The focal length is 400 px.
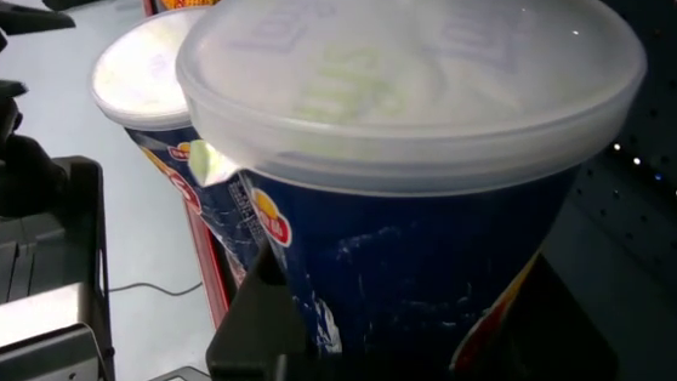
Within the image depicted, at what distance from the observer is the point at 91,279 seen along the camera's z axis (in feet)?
1.501

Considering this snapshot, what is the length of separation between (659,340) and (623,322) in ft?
0.077

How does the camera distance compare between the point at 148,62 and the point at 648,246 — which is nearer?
the point at 148,62

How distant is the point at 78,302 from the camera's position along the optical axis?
0.435m

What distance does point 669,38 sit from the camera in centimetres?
23.6

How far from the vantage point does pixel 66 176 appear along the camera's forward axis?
0.529 metres

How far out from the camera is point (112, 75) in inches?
5.81

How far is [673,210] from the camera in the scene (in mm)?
268

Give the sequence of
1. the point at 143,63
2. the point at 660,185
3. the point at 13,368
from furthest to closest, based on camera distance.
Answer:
the point at 13,368
the point at 660,185
the point at 143,63

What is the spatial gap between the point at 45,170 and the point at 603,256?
0.600m

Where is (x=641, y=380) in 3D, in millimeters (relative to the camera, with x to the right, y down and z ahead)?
(202, 127, 259)

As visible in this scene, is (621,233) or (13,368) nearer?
(621,233)

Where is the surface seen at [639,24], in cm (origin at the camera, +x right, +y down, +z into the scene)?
(19.8, -10.9, 24.9)

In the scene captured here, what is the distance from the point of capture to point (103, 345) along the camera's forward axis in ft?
1.436

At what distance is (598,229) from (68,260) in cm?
54.7

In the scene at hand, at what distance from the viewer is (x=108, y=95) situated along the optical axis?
5.61 inches

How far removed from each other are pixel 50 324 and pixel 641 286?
543 mm

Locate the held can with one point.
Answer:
[416, 170]
